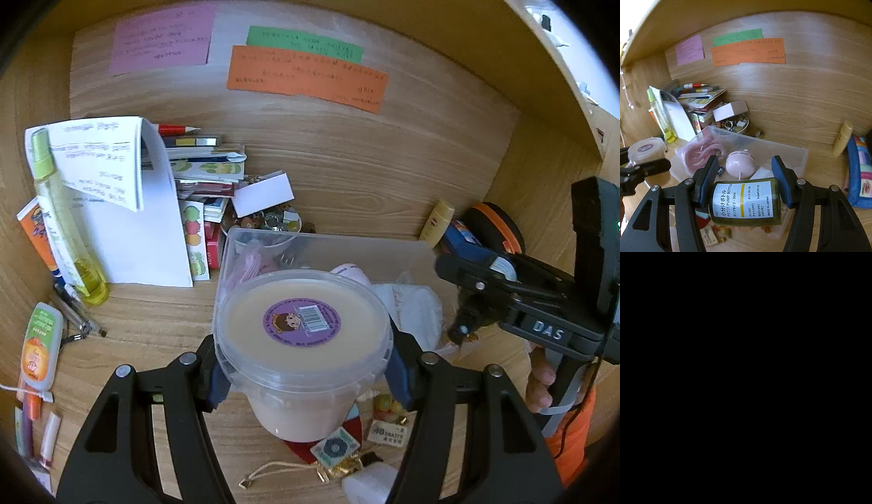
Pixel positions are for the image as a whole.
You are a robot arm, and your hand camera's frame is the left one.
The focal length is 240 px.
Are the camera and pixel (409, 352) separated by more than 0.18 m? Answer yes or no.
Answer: No
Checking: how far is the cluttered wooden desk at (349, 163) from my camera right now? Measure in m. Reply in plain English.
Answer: The camera is separated from the cluttered wooden desk at (349, 163) by 0.337 m.
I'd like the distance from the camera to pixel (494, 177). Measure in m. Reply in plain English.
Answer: The image puts pixel (494, 177) at a depth of 0.384 m.
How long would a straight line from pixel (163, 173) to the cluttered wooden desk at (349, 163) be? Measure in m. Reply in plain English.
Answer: The distance separating pixel (163, 173) and the cluttered wooden desk at (349, 163) is roughly 0.259 m.
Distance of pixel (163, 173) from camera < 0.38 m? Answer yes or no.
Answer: Yes
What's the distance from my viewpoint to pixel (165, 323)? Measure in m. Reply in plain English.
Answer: The distance from the camera to pixel (165, 323) is 0.223 m.
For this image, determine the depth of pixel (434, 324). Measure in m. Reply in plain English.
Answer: In this image, the depth of pixel (434, 324) is roughly 0.221 m.
